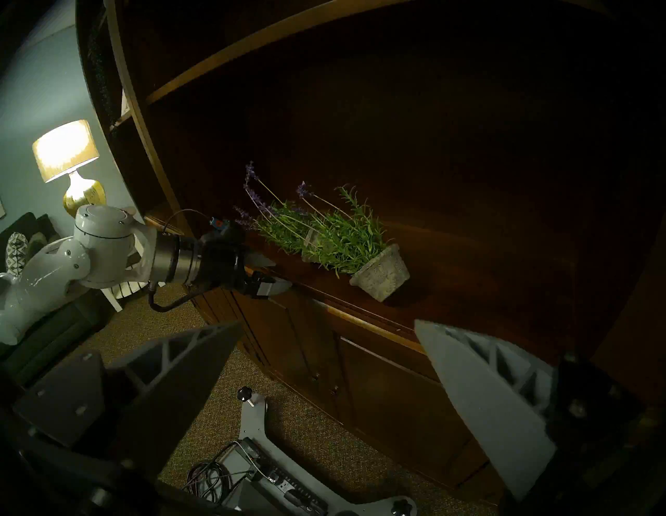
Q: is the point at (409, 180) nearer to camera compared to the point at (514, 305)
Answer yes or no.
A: No
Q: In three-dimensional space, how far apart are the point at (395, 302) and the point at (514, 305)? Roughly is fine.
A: 19 cm
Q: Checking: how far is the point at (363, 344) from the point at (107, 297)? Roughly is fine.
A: 211 cm
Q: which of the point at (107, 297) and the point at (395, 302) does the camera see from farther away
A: The point at (107, 297)
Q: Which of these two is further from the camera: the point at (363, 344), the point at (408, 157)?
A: The point at (408, 157)
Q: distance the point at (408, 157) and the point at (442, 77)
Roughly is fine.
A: 16 cm
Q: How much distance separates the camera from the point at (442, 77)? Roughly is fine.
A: 39 cm
